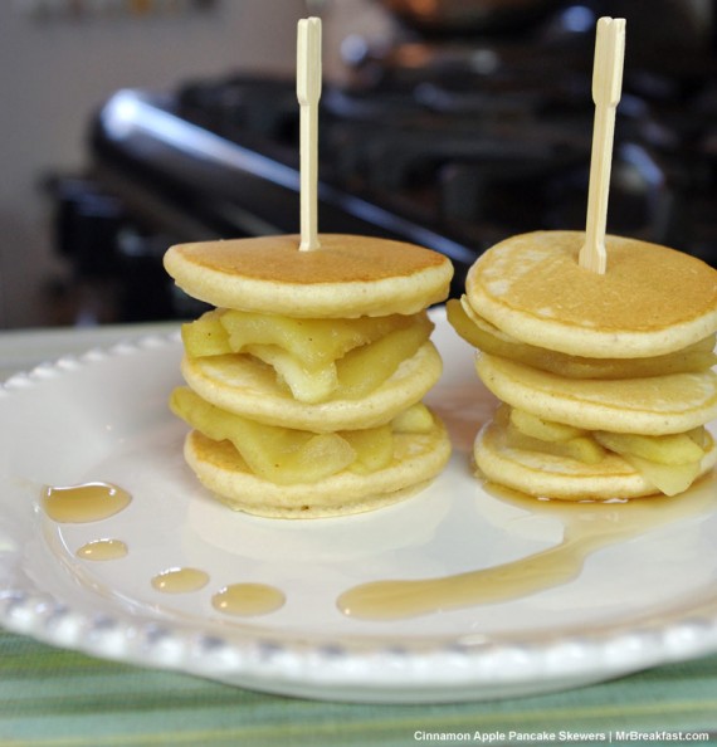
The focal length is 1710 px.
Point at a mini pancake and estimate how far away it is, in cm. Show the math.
Position in the image: (312, 274)
Edge pixels: (166, 269), (448, 279)
Apparent size = √((448 − 166)² + (279 − 269)²) = 282 px
Real size ≈ 5.8 cm
Depth = focal length × real size / apparent size = 1710 × 5.8 / 282 = 35.2 cm
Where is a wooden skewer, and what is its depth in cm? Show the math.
Position in the image: (604, 136)
Edge pixels: (591, 269), (611, 18)
Apparent size = √((611 − 591)² + (269 − 18)²) = 252 px
Real size ≈ 5.4 cm
Depth = focal length × real size / apparent size = 1710 × 5.4 / 252 = 36.6 cm
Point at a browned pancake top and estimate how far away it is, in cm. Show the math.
Position in the image: (316, 262)
Edge pixels: (172, 249), (447, 262)
Apparent size = √((447 − 172)² + (262 − 249)²) = 275 px
Real size ≈ 5.8 cm
Depth = focal length × real size / apparent size = 1710 × 5.8 / 275 = 36.1 cm
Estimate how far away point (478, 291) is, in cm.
36.4
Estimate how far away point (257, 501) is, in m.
0.36
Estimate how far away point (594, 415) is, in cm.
35.4
